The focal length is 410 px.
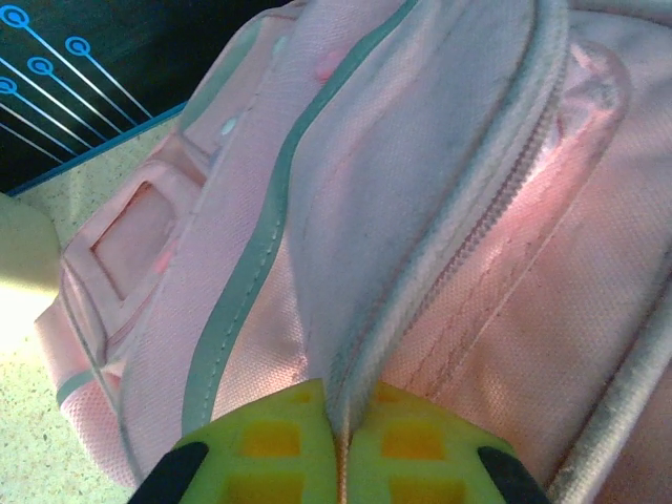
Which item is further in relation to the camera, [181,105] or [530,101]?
[181,105]

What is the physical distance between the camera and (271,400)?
0.256 ft

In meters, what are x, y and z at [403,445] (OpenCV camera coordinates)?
(0.011, 0.031, 0.065)

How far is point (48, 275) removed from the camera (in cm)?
36.4

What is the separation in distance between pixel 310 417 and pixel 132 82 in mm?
410

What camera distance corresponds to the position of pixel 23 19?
30.8cm

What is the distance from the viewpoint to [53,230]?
0.40 m

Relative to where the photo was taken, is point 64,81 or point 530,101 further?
point 64,81

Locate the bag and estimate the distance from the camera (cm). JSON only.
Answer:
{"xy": [441, 210], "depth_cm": 7.9}

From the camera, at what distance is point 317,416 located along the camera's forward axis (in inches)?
2.85

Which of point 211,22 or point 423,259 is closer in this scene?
point 423,259

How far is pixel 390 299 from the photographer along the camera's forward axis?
0.08 m

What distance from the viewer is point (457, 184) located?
79mm

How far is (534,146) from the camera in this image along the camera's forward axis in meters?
0.08

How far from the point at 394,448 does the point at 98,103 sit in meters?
0.44

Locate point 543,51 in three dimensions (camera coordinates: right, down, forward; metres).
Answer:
(0.040, -0.039, 0.079)

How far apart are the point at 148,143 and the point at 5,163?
0.490 feet

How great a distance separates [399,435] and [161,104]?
434 millimetres
